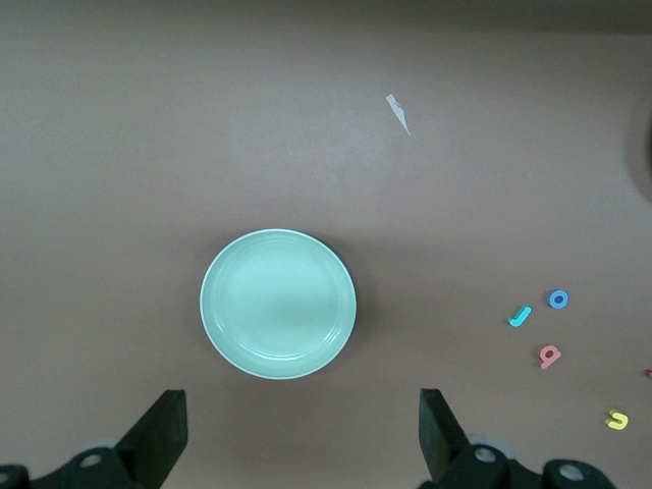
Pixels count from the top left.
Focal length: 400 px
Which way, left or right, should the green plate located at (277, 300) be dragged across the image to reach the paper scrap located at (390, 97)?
right
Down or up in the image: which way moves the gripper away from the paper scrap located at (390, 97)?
down
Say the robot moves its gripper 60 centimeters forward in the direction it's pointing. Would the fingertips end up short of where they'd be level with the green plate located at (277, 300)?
No.
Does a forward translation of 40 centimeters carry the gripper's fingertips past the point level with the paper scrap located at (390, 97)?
Yes.
